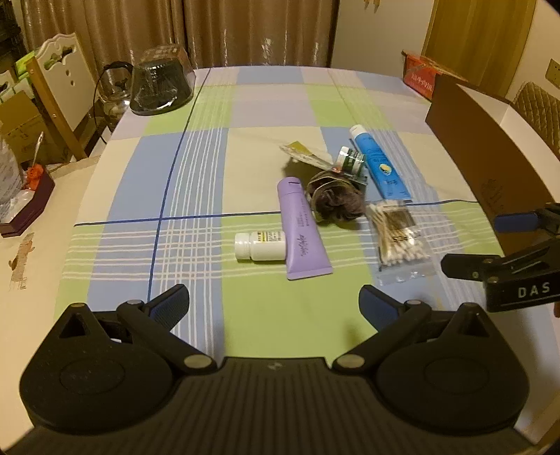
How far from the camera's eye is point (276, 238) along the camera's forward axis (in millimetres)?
233

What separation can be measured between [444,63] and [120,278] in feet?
3.05

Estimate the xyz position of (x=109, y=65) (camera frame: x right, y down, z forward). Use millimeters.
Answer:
(-600, -574, 677)

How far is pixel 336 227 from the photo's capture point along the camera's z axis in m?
0.28

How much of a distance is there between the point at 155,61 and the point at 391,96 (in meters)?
0.49

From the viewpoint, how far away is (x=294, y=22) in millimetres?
1077

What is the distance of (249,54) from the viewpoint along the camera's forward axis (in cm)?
124.0

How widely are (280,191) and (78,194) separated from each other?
713 millimetres

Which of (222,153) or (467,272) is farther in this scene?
(222,153)

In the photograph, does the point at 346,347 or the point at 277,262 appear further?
the point at 277,262

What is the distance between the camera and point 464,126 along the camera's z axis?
0.32 metres

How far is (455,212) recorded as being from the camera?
297 mm

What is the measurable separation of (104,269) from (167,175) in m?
0.14

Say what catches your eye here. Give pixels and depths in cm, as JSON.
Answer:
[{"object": "dark domed container", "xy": [161, 84], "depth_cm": 37.0}]

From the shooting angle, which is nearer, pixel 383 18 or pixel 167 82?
pixel 167 82

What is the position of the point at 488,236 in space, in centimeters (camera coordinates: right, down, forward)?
(29.6, 1.8, 27.4)

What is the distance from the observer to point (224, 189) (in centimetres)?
30.1

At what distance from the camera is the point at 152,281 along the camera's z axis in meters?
0.23
